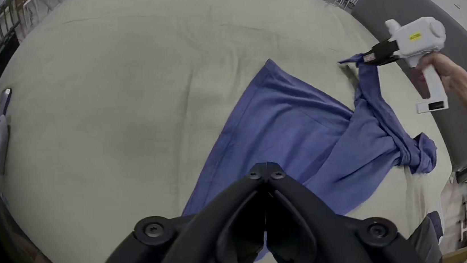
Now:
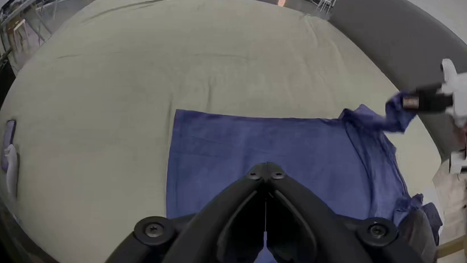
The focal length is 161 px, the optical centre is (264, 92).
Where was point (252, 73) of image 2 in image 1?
[283, 50]
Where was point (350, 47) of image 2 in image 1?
[373, 41]
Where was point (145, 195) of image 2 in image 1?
[150, 184]
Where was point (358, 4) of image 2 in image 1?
[384, 0]
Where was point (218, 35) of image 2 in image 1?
[244, 9]
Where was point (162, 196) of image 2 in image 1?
[172, 187]
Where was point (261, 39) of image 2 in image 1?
[290, 19]
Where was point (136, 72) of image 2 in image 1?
[151, 37]
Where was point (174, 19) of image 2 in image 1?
out of view
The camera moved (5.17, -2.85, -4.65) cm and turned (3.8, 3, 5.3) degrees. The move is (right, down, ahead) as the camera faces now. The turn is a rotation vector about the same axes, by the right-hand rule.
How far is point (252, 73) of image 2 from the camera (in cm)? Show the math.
Same point in image 1: (283, 50)
Lens distortion: small
Corrected for the turn = (283, 50) rotated by (-3.8, -3, -5.3) degrees = (271, 60)
Parallax in x = 271 − 252 = 19 px
Pixels from centre = 271 − 264 = 7 px
Depth = (focal length × move right − pixels from centre × move ahead) / parallax = (161 × 5.17 − 7 × (-4.65)) / 19 = (832.37 − (-32.55)) / 19 = 864.92 / 19 = 45.5 cm
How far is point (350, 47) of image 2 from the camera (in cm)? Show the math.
Same point in image 1: (373, 41)
Lens distortion: too large to triangulate
Depth by eye ≈ 97.5 cm
